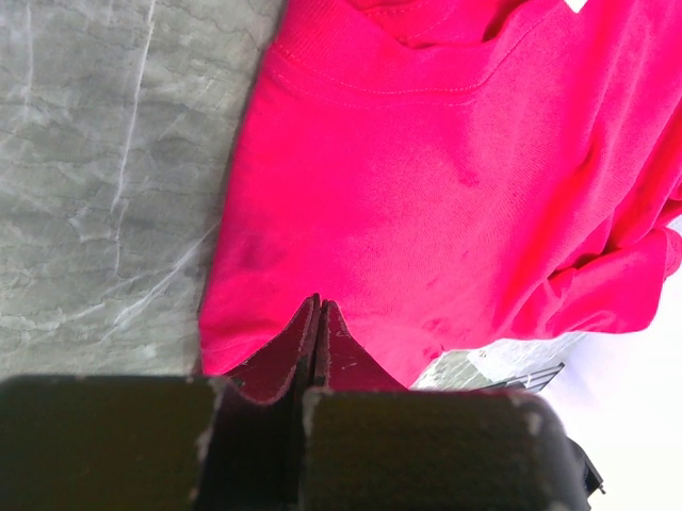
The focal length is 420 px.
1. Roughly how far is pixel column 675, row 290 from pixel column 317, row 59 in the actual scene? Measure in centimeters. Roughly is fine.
80 centimeters.
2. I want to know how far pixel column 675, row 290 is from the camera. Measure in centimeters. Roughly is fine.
68 centimeters.
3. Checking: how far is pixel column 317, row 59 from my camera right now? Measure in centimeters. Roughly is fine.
12 centimeters.
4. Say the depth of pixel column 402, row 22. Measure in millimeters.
129 millimeters.
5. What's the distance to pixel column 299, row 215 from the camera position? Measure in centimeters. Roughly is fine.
16 centimeters.
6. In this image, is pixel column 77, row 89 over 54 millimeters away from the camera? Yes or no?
Yes.
